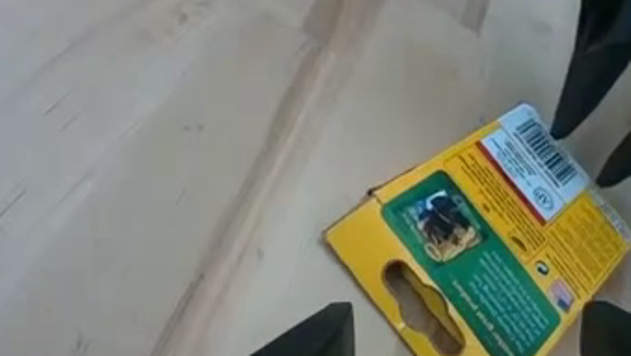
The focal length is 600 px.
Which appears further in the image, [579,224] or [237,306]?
[579,224]

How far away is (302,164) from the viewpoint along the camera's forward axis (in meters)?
0.182

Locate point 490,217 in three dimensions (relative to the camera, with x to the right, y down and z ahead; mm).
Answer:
(57, 13, 190)

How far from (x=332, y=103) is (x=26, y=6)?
8.7cm

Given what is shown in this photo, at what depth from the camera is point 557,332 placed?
0.176 metres

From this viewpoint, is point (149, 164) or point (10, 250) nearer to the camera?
point (10, 250)

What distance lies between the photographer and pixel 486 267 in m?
0.178

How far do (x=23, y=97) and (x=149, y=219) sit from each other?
0.042 m

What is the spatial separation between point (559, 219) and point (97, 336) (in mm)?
150

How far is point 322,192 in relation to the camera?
0.179 meters

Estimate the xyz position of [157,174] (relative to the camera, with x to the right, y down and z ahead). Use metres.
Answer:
(-0.039, -0.001, 0.162)

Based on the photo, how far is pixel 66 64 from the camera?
169mm

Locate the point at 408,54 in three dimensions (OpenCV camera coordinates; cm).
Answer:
(3.6, -4.7, 23.3)

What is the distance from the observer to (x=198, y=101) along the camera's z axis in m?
0.180

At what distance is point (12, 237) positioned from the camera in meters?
0.140

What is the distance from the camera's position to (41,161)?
152mm

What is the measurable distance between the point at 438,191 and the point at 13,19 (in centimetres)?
12.3

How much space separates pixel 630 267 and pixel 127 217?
18.5 centimetres

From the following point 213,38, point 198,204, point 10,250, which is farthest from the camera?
point 213,38

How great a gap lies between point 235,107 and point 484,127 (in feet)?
0.292

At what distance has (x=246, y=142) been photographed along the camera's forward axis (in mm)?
178

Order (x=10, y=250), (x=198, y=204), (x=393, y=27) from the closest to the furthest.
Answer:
1. (x=10, y=250)
2. (x=198, y=204)
3. (x=393, y=27)
